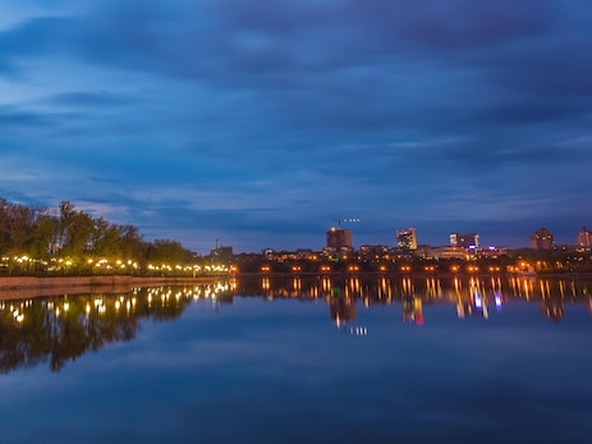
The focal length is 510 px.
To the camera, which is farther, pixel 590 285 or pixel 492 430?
pixel 590 285

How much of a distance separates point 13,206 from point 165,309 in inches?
1696

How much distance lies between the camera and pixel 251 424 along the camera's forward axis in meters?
10.5

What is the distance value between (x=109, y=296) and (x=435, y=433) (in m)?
51.6

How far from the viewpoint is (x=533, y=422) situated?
10522 millimetres

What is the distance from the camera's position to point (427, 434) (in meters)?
9.91

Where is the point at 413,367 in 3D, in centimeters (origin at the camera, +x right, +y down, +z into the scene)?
(364, 453, 1601)

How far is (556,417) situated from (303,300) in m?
40.4

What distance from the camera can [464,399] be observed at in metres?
12.2

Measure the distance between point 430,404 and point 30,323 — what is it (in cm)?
2416

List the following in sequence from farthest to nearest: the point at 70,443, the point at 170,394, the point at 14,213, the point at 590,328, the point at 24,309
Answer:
the point at 14,213, the point at 24,309, the point at 590,328, the point at 170,394, the point at 70,443

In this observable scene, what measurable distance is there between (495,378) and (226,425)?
26.6ft

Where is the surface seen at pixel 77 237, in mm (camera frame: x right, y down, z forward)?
(-33609, 2373, 77098)

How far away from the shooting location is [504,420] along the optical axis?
1068 cm

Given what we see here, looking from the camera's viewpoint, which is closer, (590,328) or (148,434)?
(148,434)

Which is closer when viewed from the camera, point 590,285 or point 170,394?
point 170,394

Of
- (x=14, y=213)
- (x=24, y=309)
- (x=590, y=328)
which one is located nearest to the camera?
(x=590, y=328)

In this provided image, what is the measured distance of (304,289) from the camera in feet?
247

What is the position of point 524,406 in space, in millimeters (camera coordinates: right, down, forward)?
(5124, 4133, 11677)

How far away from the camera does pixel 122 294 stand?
193 ft

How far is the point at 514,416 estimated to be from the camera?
10.9m

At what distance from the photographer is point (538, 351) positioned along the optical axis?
19011 mm

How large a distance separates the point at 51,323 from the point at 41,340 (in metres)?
7.31
